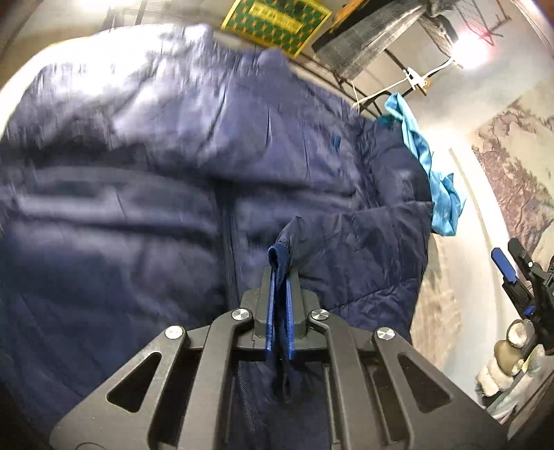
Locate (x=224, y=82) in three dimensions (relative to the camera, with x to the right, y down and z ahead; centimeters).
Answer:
(-6.8, -17.4, 22.4)

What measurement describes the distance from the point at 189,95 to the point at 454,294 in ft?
2.65

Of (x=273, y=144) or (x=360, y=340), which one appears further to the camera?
(x=273, y=144)

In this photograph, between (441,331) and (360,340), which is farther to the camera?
(441,331)

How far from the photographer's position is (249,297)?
3.55 inches

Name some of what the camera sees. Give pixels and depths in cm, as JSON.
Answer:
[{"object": "large navy quilted puffer jacket", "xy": [145, 193], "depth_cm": 13.1}]

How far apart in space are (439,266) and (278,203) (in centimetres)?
53.6

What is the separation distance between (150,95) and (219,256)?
0.576ft

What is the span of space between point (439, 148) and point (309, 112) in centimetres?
127.6

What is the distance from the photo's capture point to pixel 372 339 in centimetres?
6.4

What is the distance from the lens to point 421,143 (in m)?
0.31

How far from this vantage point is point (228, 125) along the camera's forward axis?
19.5 centimetres

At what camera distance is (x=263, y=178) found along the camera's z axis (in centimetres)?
19.0

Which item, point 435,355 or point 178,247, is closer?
point 178,247

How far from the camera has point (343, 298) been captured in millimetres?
164

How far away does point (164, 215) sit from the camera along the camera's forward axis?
0.433ft

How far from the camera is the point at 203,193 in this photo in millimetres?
158

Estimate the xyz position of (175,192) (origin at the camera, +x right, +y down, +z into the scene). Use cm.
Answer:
(-7.6, -2.0, 14.4)
